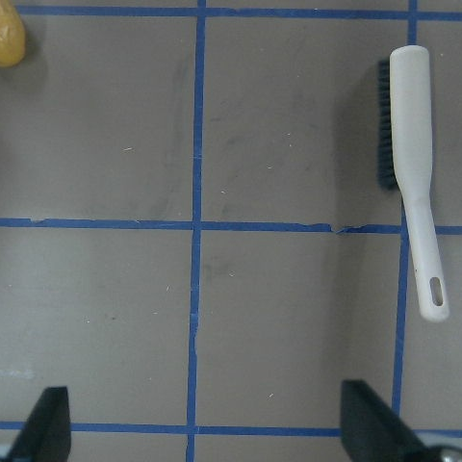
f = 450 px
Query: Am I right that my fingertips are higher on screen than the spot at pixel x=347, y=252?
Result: no
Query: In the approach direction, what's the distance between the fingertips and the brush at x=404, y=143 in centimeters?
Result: 30.3
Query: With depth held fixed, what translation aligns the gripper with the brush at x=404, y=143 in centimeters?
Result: right: 22.2 and up: 11.6
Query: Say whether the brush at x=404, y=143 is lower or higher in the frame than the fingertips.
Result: higher
